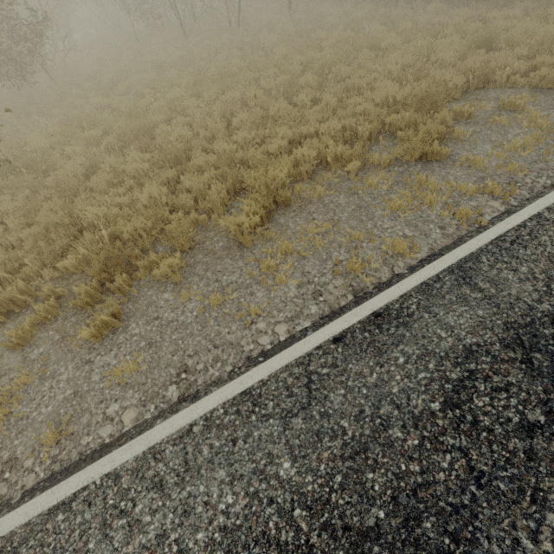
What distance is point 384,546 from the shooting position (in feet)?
6.68

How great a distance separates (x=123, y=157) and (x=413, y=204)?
7299 mm

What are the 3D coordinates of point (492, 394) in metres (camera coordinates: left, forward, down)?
(-1.99, 2.57, 1.09)

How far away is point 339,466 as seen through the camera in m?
2.40

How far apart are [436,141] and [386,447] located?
5.43m

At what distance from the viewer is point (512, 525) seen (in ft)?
6.56

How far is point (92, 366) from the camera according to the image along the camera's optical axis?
3.64 metres

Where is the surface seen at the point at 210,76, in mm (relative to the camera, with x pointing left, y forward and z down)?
(2493, 10430, -7545)

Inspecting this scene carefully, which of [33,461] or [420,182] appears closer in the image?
[33,461]

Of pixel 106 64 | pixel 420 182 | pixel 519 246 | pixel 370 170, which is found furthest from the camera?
pixel 106 64

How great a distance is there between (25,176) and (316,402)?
28.5ft

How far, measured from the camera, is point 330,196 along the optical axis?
17.1ft

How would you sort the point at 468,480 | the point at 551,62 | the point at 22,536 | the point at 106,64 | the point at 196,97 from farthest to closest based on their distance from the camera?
the point at 106,64 > the point at 196,97 > the point at 551,62 > the point at 22,536 > the point at 468,480

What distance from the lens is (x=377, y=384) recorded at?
9.15 feet

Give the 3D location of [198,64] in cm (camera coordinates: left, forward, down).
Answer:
(333, 1178, -904)

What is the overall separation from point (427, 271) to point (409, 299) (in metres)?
0.56

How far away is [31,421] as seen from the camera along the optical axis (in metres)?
3.29

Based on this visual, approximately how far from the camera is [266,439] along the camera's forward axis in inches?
104

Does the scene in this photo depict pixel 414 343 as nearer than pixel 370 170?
Yes

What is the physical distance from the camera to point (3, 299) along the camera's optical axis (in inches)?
171

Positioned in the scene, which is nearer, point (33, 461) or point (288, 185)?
point (33, 461)

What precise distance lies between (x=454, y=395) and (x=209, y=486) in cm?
240

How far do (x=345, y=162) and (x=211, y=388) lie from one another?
16.7 ft
